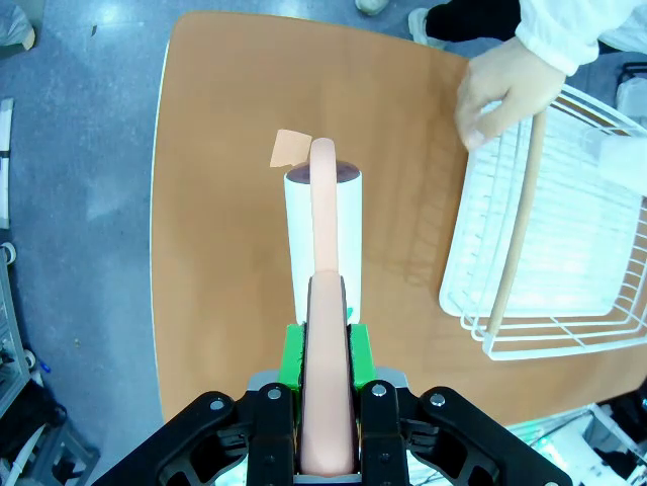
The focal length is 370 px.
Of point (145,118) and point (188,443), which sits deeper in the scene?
Farther: point (145,118)
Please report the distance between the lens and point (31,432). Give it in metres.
That's 1.02 metres.
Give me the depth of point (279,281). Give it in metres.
It's roughly 0.44 metres from the lens.
